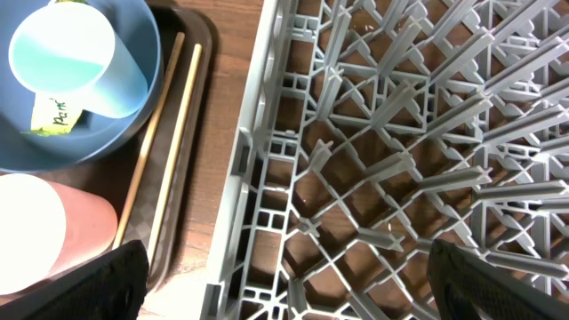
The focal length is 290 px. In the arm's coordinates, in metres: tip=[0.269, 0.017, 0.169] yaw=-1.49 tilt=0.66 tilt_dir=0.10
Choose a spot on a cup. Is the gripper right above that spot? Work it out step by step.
Cup: pixel (74, 65)
Where the gripper would land: (284, 241)
Offset right in the image ≈ -0.191 m
Offset up in the image ≈ 0.153 m
Image right, in the arm's axes = (cos(yaw), sin(yaw)) = (cos(-1.49), sin(-1.49)) = (0.081, -0.997)
Image up, in the arm's axes = (-sin(yaw), cos(yaw)) = (0.997, 0.081)
Move = offset right · image right + offset up · image up = -0.191 · (0.081, -0.997) + 0.153 · (0.997, 0.081) = (0.137, 0.203) m
New position = tip + move = (0.269, 0.017) + (0.137, 0.203) = (0.406, 0.220) m
Length of the move = √(0.137² + 0.203²) = 0.245 m
Lined up (within 0.02 m)? 0.245 ≥ 0.02, so no
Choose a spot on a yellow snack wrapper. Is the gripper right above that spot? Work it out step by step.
Yellow snack wrapper: pixel (56, 115)
Where the gripper would land: (284, 241)
Offset right in the image ≈ -0.222 m
Offset up in the image ≈ 0.116 m
Image right, in the arm's axes = (cos(yaw), sin(yaw)) = (cos(-1.49), sin(-1.49)) = (0.081, -0.997)
Image up, in the arm's axes = (-sin(yaw), cos(yaw)) = (0.997, 0.081)
Move = offset right · image right + offset up · image up = -0.222 · (0.081, -0.997) + 0.116 · (0.997, 0.081) = (0.098, 0.231) m
New position = tip + move = (0.269, 0.017) + (0.098, 0.231) = (0.367, 0.248) m
Length of the move = √(0.098² + 0.231²) = 0.251 m
Lined up (within 0.02 m)? 0.251 ≥ 0.02, so no
